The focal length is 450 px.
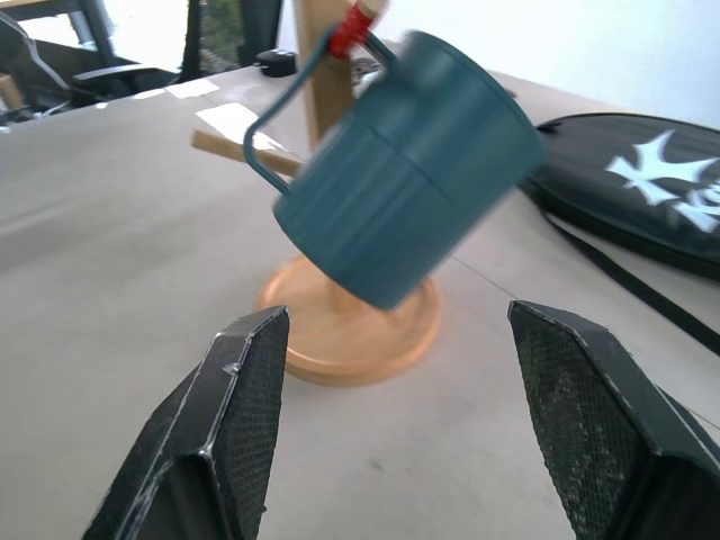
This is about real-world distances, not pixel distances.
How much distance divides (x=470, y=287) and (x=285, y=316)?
0.233 meters

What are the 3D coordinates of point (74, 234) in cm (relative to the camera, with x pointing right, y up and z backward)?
(-24.4, 3.1, -38.4)

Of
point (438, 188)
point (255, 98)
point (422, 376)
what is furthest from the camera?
point (255, 98)

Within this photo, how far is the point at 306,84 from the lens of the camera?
0.204 meters

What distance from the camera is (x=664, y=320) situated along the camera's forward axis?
0.922 ft

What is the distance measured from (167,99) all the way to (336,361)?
1.838ft

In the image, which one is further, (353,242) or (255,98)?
(255,98)

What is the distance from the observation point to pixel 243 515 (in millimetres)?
66

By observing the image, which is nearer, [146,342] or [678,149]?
[146,342]

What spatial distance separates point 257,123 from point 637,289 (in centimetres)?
27.2

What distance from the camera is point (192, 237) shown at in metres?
0.370

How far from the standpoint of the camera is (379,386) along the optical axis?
0.834ft

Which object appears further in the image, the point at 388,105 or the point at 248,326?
the point at 388,105

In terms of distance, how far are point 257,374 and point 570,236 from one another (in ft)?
1.104

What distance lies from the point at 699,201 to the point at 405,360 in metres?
0.267

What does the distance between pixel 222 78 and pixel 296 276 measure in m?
0.528

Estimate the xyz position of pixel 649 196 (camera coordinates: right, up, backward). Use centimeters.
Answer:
(23.2, 5.8, -34.4)

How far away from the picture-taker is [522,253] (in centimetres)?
34.0

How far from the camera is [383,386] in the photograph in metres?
0.254

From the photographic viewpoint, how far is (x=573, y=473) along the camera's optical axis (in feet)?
0.242

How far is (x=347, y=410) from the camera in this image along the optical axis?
0.243m

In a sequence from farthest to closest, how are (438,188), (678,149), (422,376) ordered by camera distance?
1. (678,149)
2. (422,376)
3. (438,188)

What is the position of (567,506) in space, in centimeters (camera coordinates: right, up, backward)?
(3.7, -4.1, -7.6)
